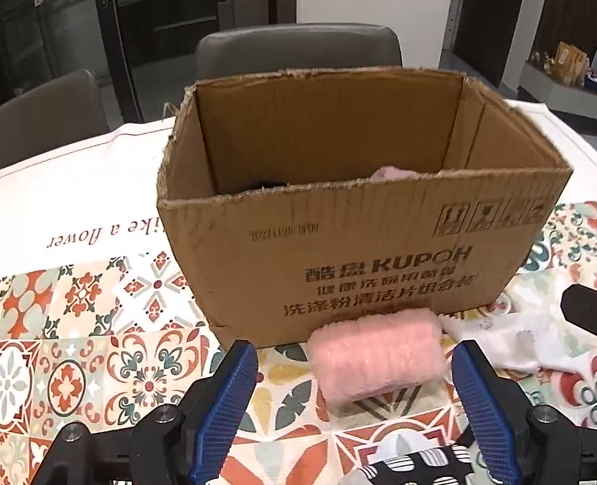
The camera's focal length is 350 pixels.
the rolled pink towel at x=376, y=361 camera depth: 209 mm
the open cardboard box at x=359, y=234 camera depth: 172 mm
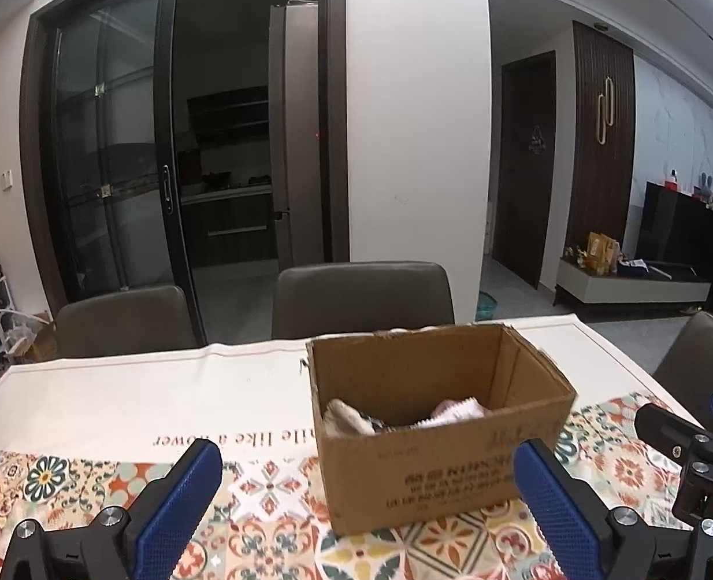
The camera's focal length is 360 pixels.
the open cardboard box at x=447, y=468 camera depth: 266 mm
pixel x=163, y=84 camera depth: 1168 mm
